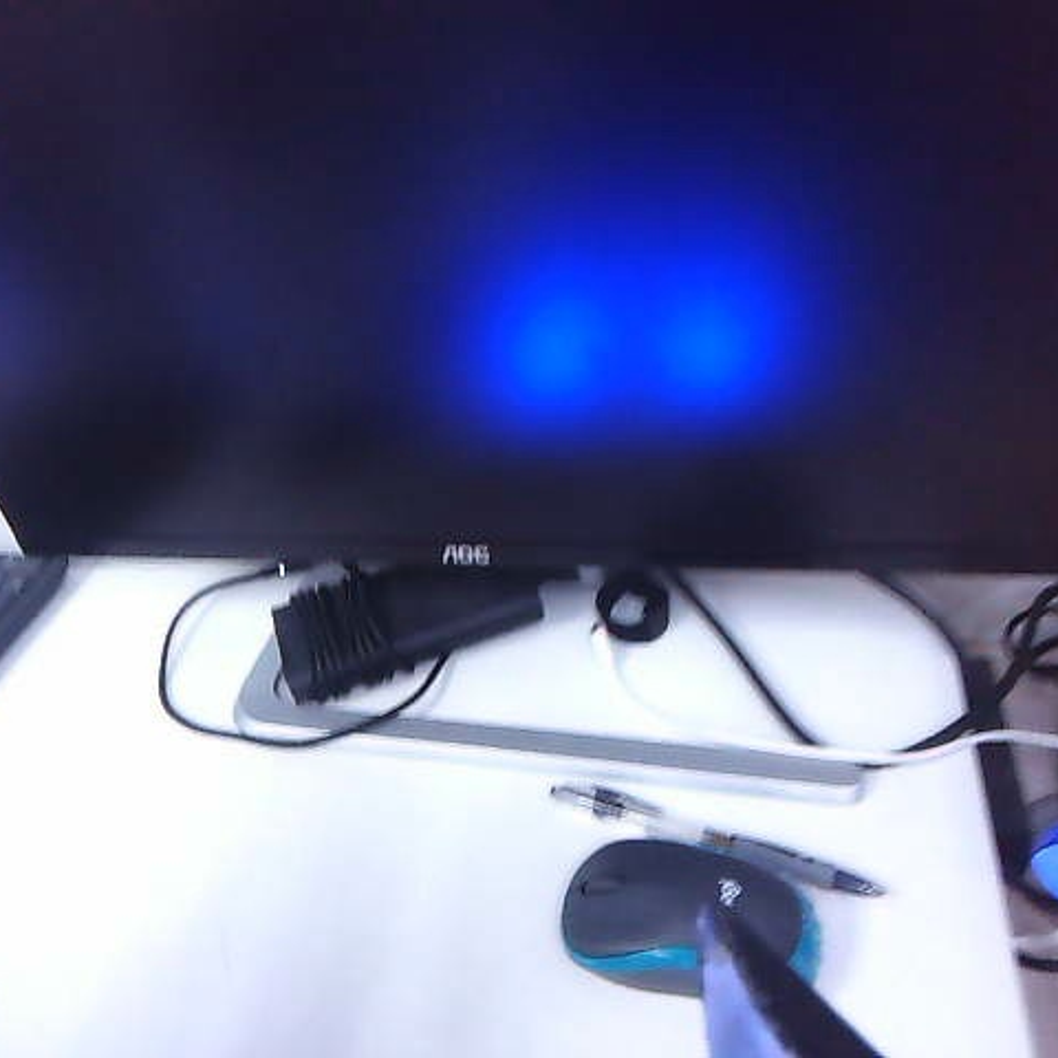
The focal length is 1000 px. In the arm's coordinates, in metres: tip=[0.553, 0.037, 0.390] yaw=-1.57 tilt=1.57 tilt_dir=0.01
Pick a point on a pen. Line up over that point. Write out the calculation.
Pen: at (717, 836)
Spot straight below the gripper: below the picture
Offset right in the picture ≈ 0.078 m
Offset up in the picture ≈ 0.236 m
Picture right, in the arm's axes = (cos(yaw), sin(yaw)) = (cos(-1.57), sin(-1.57)) = (0.001, -1.000)
Picture up, in the arm's axes = (-sin(yaw), cos(yaw)) = (1.000, 0.001)
Move = offset right × picture right + offset up × picture up = 0.078 × (0.001, -1.000) + 0.236 × (1.000, 0.001) = (0.236, -0.078) m
Goal = tip + move = (0.553, 0.037) + (0.236, -0.078) = (0.789, -0.041) m
Length of the move = √(0.236² + (-0.078)²) = 0.249 m
Lined up before the move (within 0.02 m)? 0.249 ≥ 0.02, so no
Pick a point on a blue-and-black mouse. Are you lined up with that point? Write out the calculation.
Blue-and-black mouse: at (686, 909)
Spot straight below the gripper: below the picture
Offset right in the picture ≈ 0.056 m
Offset up in the picture ≈ 0.186 m
Picture right, in the arm's axes = (cos(yaw), sin(yaw)) = (cos(-1.57), sin(-1.57)) = (0.001, -1.000)
Picture up, in the arm's axes = (-sin(yaw), cos(yaw)) = (1.000, 0.001)
Move = offset right × picture right + offset up × picture up = 0.056 × (0.001, -1.000) + 0.186 × (1.000, 0.001) = (0.186, -0.056) m
Goal = tip + move = (0.553, 0.037) + (0.186, -0.056) = (0.739, -0.019) m
Length of the move = √(0.186² + (-0.056)²) = 0.194 m
Lined up (within 0.02 m)? 0.194 ≥ 0.02, so no
